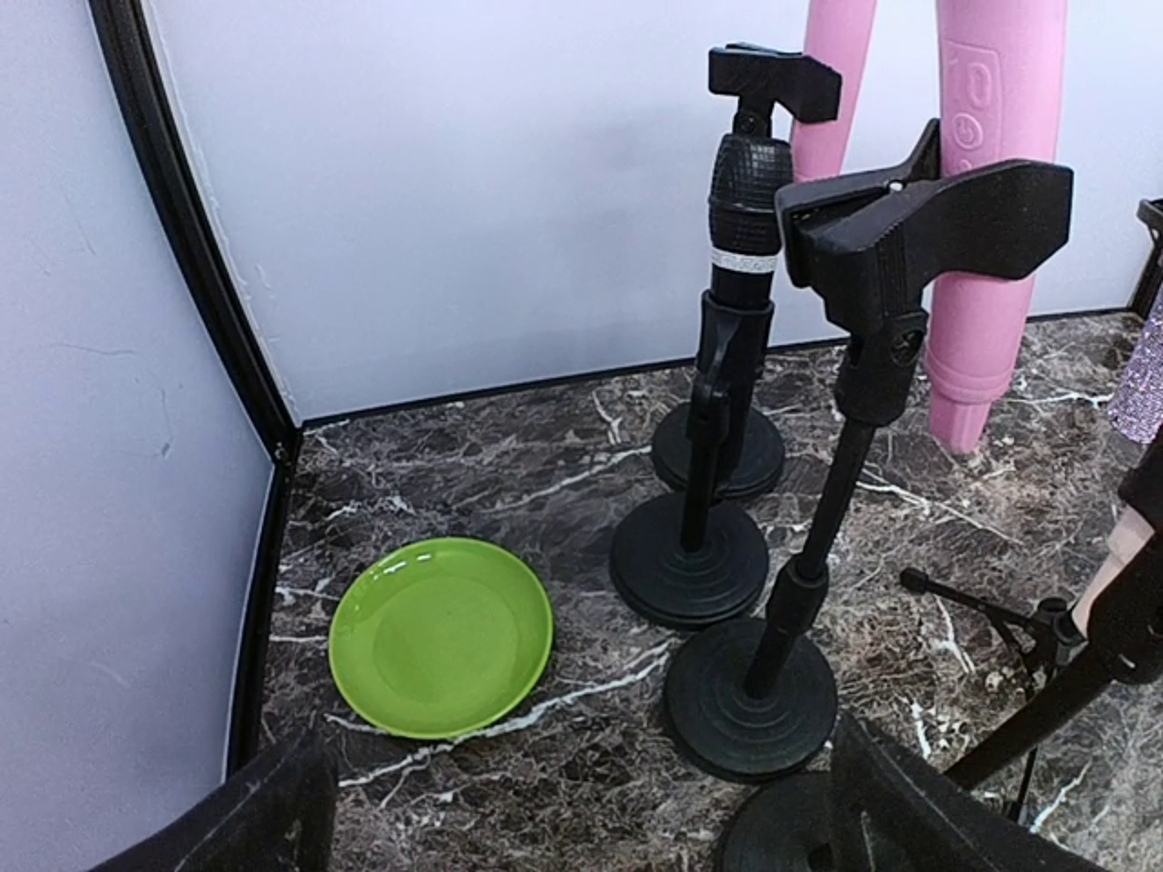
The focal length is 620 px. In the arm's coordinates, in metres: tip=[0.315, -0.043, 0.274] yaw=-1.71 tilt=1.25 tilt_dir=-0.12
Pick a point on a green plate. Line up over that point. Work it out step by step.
Green plate: pixel (442, 631)
Where the gripper would land: below the image
Gap right in the image: about -0.104 m
Gap up in the image: about 0.176 m
Image right, in the arm's axes = (cos(yaw), sin(yaw)) = (cos(-1.71), sin(-1.71)) = (-0.139, -0.990)
Image up, in the arm's axes = (-sin(yaw), cos(yaw)) = (0.990, -0.139)
Move = gap right * image right + gap up * image up = -0.104 * (-0.139, -0.990) + 0.176 * (0.990, -0.139) = (0.189, 0.078) m
Goal = tip + move = (0.315, -0.043) + (0.189, 0.078) = (0.504, 0.035) m
Distance to move = sqrt(0.189^2 + 0.078^2) = 0.204 m
Lined up already (within 0.02 m)? 0.204 >= 0.02, so no
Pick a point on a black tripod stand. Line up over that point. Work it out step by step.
Black tripod stand: pixel (687, 558)
Where the gripper would land: below the image
Gap right in the image: about 0.063 m
Gap up in the image: about 0.217 m
Image right, in the arm's axes = (cos(yaw), sin(yaw)) = (cos(-1.71), sin(-1.71)) = (-0.139, -0.990)
Image up, in the arm's axes = (-sin(yaw), cos(yaw)) = (0.990, -0.139)
Move = gap right * image right + gap up * image up = 0.063 * (-0.139, -0.990) + 0.217 * (0.990, -0.139) = (0.206, -0.093) m
Goal = tip + move = (0.315, -0.043) + (0.206, -0.093) = (0.521, -0.136) m
Distance to move = sqrt(0.206^2 + (-0.093)^2) = 0.226 m
Lined up already (within 0.02 m)? 0.226 >= 0.02, so no
